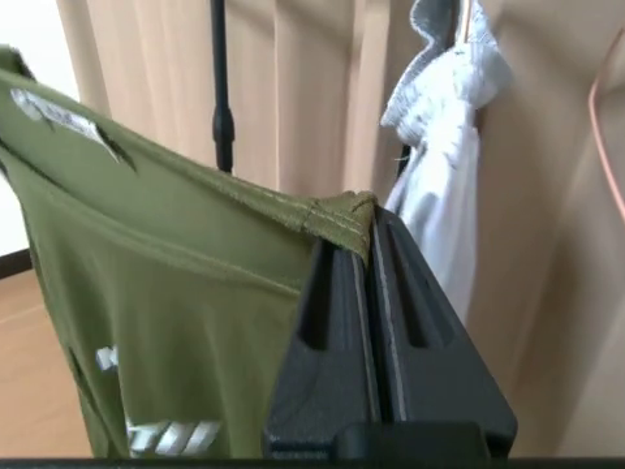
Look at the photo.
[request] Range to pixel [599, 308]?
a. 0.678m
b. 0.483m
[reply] b. 0.483m
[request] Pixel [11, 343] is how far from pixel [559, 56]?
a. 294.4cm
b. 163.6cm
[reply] b. 163.6cm
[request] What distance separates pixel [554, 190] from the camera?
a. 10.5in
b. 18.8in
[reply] b. 18.8in
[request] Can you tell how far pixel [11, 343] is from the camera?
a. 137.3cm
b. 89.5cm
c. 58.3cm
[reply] a. 137.3cm
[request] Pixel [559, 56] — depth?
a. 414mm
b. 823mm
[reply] a. 414mm
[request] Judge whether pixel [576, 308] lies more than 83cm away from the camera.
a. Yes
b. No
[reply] b. No
